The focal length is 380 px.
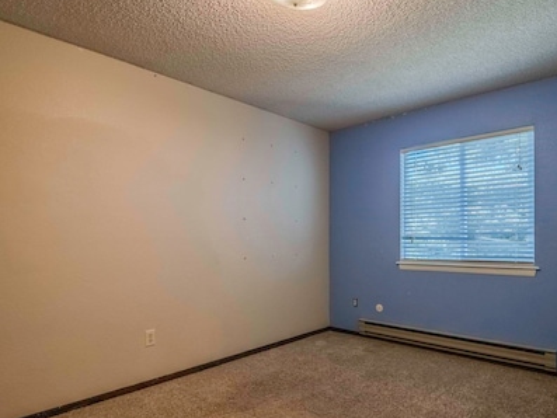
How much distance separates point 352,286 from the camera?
163 inches

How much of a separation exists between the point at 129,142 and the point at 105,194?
42cm

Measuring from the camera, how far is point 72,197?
8.18 ft

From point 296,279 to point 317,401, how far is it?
5.53ft

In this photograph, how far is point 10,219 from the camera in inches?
88.5

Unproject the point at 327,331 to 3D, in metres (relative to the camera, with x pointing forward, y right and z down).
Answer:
(4.17, 0.56, 1.40)

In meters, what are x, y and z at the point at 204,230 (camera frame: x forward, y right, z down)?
(3.18, -0.61, 0.20)

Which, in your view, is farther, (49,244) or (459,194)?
(459,194)

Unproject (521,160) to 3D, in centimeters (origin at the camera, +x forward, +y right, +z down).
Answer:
(308, 199, -38)

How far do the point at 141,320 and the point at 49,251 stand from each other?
77cm

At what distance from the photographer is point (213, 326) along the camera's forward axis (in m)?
3.20

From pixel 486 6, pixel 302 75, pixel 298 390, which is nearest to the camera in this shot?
pixel 486 6

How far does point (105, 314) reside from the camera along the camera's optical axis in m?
2.58

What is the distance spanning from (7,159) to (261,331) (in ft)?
7.88

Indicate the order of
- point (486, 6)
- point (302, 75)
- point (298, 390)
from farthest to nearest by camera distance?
point (302, 75) → point (298, 390) → point (486, 6)

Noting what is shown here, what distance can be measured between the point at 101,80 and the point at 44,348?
1.76 metres

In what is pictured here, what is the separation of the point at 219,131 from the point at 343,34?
1.38 m

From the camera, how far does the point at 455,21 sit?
226 centimetres

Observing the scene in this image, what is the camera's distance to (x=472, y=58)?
2.70 m

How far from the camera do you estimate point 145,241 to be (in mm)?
2820

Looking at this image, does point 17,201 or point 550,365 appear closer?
point 17,201

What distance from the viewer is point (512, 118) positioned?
3.14 meters

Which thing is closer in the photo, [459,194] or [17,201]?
[17,201]
